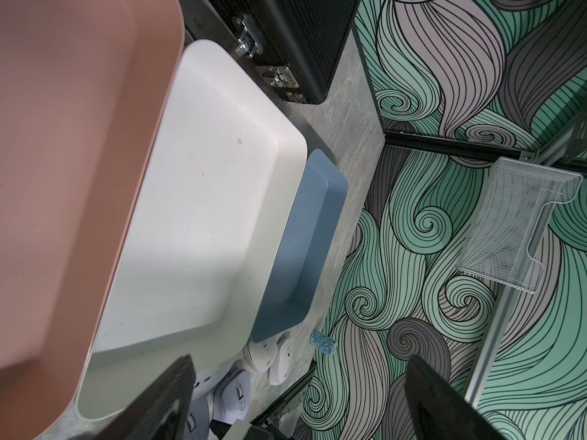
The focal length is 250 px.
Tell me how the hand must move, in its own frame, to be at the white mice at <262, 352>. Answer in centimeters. left by 6.1 centimeters; down by 27.5 centimeters; forward by 21.4 centimeters
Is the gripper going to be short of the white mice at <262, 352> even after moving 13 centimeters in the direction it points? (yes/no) yes
